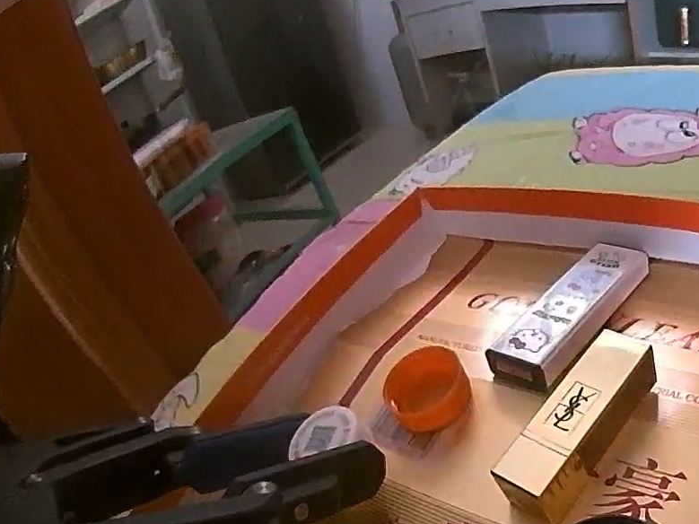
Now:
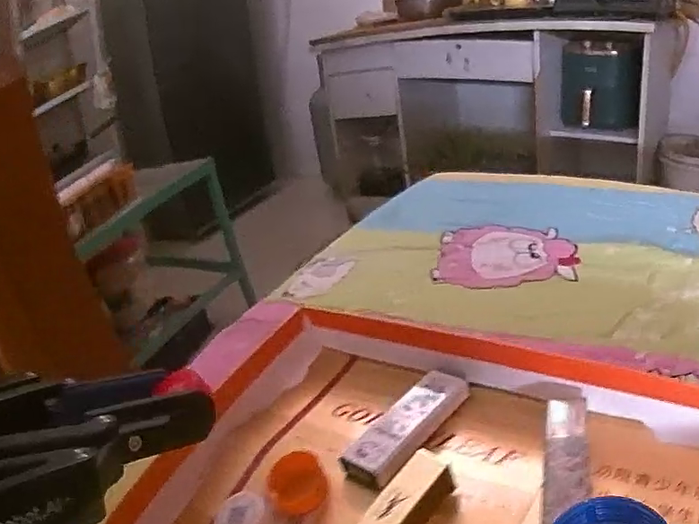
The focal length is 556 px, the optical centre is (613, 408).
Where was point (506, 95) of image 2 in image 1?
[597, 20]
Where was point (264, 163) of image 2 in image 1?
[348, 116]
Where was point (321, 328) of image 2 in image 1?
[445, 211]
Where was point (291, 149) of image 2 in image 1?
[374, 98]
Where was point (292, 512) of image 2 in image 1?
[421, 429]
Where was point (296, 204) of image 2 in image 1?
[387, 149]
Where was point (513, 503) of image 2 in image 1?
out of view
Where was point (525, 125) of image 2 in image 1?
[621, 48]
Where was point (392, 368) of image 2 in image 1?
[542, 249]
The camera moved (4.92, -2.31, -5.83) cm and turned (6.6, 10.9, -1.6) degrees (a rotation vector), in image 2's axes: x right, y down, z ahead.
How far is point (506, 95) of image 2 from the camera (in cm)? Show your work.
In image 1: (597, 20)
Lens distortion: too large to triangulate
Depth ≈ 170.2 cm
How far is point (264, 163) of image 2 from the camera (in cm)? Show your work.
In image 1: (348, 116)
Lens distortion: too large to triangulate
Depth ≈ 218.0 cm
